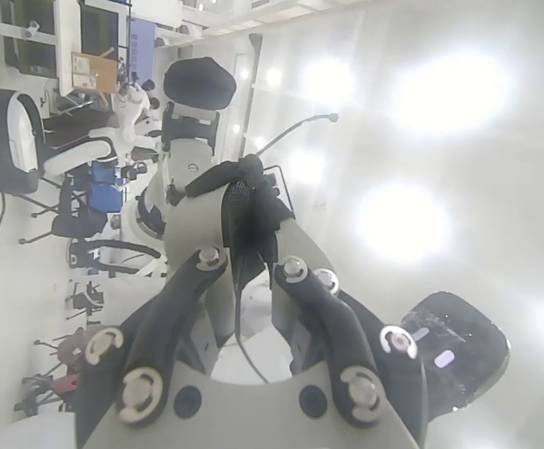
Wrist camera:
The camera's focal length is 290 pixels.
Checking: how far is the spot at pixel <369, 46> from my camera right now? Measure in meters. A rough figure will do.
4.4

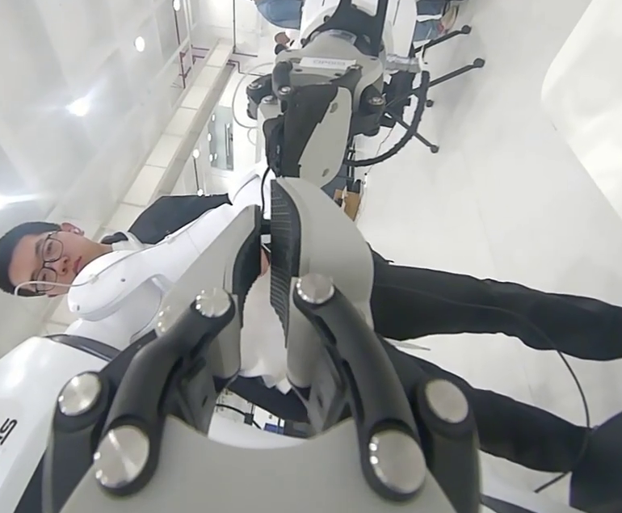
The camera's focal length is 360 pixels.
Checking: how far is the spot at pixel <586, 256> from my camera right now? Measure in meters. A rough figure will do.
1.4

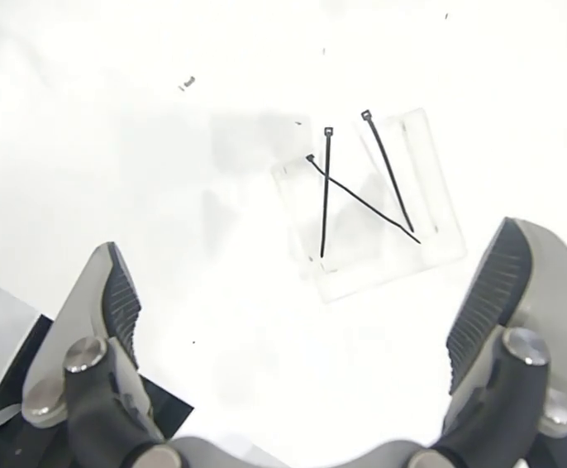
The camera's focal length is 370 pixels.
Checking: how far is the spot at pixel <292, 399> from my camera right now? Measure in meters. A rough figure will do.
0.3

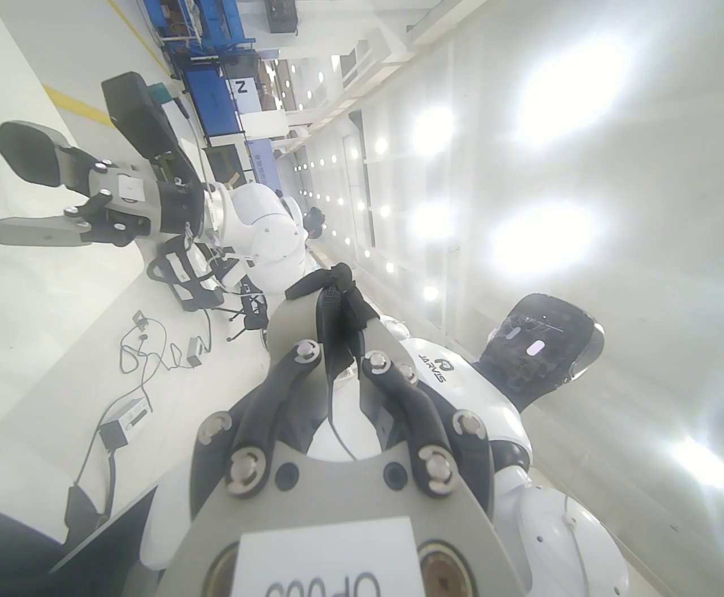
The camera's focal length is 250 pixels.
Checking: how far is the spot at pixel <395, 267> from my camera right now? Measure in meters. A rough figure will do.
6.3

